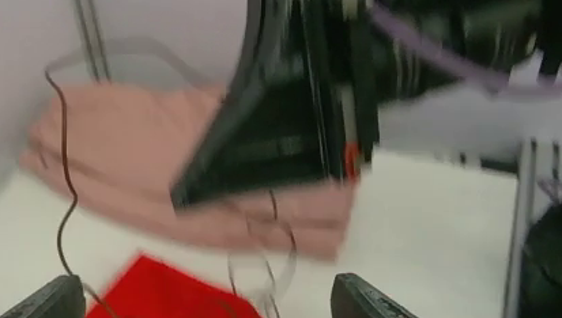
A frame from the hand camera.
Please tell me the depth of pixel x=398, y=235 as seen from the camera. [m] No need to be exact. The camera is 0.77 m from pixel x=398, y=235.
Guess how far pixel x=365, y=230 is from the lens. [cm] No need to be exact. 78 cm from the camera.
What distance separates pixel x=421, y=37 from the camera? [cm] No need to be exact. Pixel x=421, y=37 sits about 30 cm away.
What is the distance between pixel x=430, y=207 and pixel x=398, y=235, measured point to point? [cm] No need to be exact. Around 7 cm, point to point.
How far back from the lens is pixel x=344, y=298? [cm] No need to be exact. Looks like 13 cm.
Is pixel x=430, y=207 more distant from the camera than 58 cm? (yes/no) Yes
